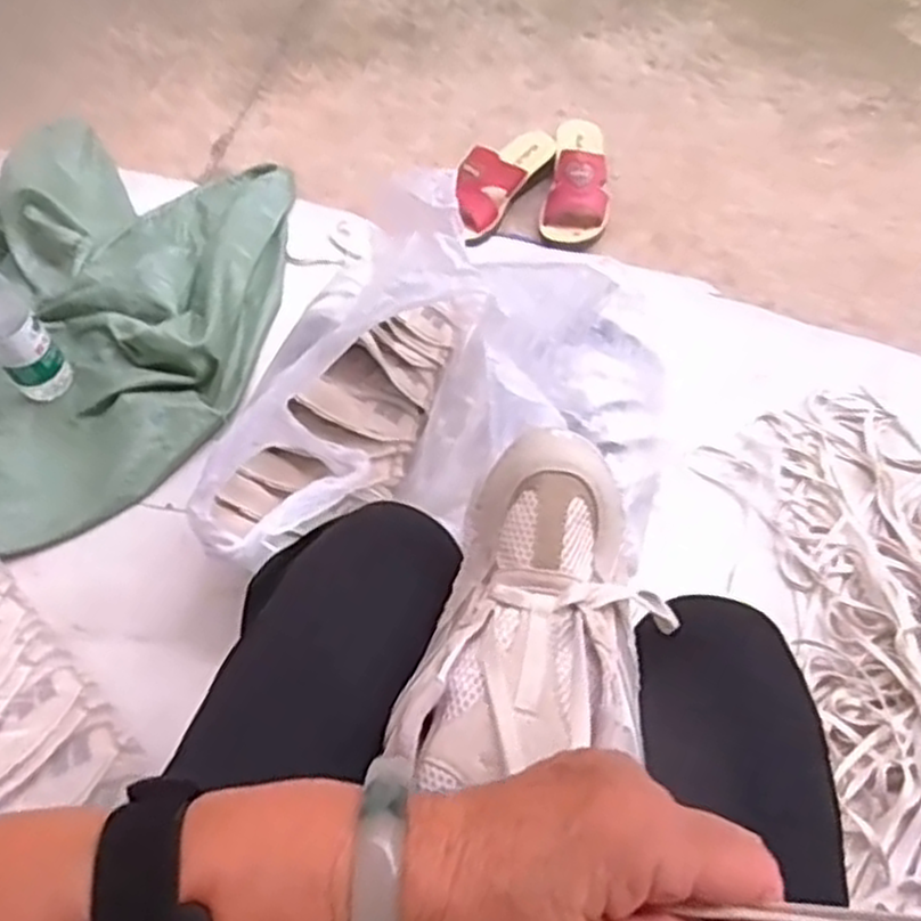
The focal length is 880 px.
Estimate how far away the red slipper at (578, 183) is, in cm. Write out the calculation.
Opposite edges: (590, 121), (566, 247)
Real size across the line of sight ≈ 17.3 cm
Size in the image = √((590 − 566)² + (247 − 121)²) = 128 px
Depth = focal length × real size / size in the image = 880 × 17.3 / 128 = 118.9 cm
